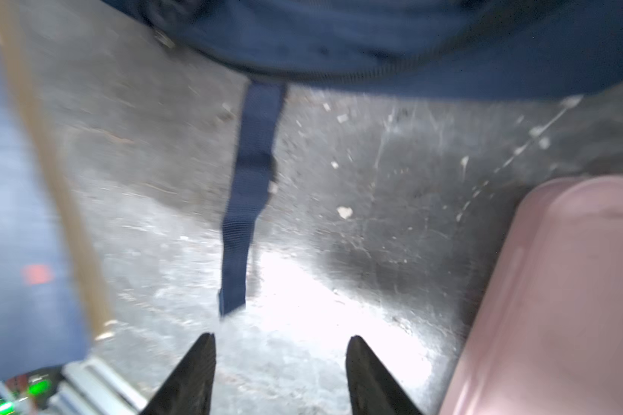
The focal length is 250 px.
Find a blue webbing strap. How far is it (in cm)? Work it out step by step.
Position in the image: (260, 108)
Edges: (230, 196), (266, 202)
Apparent size = √((266 - 230)² + (202 - 196)²) = 36 px
Real size ≈ 2.6 cm
Depth = focal length · real size / apparent size = 250 · 2.6 / 36 = 18.1 cm
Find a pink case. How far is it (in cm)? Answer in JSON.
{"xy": [559, 362], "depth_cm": 9.7}
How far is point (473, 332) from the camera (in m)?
0.125
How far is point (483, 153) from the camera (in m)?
0.127
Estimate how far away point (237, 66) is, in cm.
14.1
